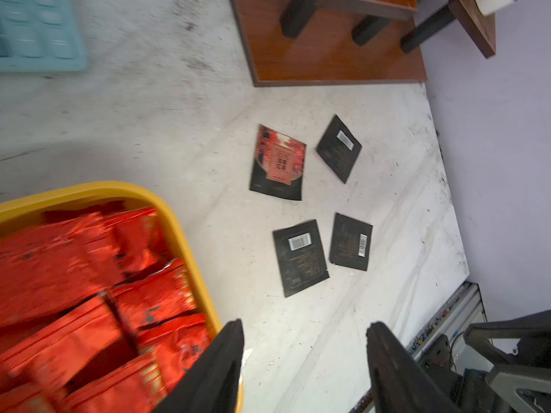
If someone meant to list the reddish-brown sachet located at <131, 390> and the barcode label located at <299, 241> from right to left but mistakenly went left to right, which would they name first, the reddish-brown sachet located at <131, 390> or the barcode label located at <299, 241>? -> the reddish-brown sachet
Setting something down next to the barcode label located at <299, 241> but not between the reddish-brown sachet located at <131, 390> and the barcode label located at <299, 241>, which side of the barcode label located at <299, 241> should it go, left or right? -> right
To make 'the barcode label located at <299, 241> is ___ the camera than the reddish-brown sachet located at <131, 390>' true, which would you put in the blank, closer to or farther from? -> farther from
Which of the reddish-brown sachet located at <131, 390> or the barcode label located at <299, 241> would a ball rolled straight from the camera at constant speed hit first, if aimed at each in turn? -> the reddish-brown sachet
